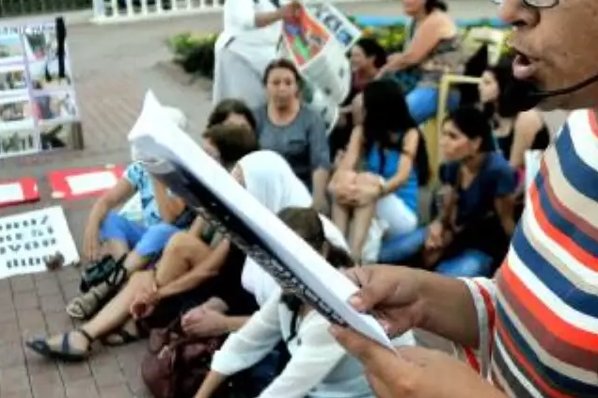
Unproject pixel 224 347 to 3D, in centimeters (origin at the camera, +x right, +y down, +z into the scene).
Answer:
(-31, 63, 362)

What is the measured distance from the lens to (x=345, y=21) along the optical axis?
6.51m

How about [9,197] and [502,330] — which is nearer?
[502,330]

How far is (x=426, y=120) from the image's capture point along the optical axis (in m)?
5.92

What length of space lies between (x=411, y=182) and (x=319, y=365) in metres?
2.18

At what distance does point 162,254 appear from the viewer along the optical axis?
4882 millimetres

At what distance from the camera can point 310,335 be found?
10.3 ft

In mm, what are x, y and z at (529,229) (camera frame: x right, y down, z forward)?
(365, 48, 1301)

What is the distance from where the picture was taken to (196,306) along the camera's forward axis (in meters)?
4.37

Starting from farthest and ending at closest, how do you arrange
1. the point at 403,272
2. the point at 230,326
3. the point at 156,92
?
the point at 156,92 > the point at 230,326 > the point at 403,272

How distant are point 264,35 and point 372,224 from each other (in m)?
2.24

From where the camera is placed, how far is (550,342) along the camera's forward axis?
3.75 ft

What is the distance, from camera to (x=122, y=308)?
4702 millimetres

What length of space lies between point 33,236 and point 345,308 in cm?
535

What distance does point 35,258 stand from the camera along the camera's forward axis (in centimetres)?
585

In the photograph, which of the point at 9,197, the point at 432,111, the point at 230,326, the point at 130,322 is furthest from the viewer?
the point at 9,197

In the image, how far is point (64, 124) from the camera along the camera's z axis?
832 centimetres

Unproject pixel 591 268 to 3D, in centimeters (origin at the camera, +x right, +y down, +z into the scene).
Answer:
(39, 9, 110)

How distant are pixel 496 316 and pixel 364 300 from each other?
22 centimetres

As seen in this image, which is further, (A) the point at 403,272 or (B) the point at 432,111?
(B) the point at 432,111

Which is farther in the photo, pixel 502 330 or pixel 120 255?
pixel 120 255

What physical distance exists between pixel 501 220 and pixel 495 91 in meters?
1.02

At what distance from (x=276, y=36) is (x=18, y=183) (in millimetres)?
2627
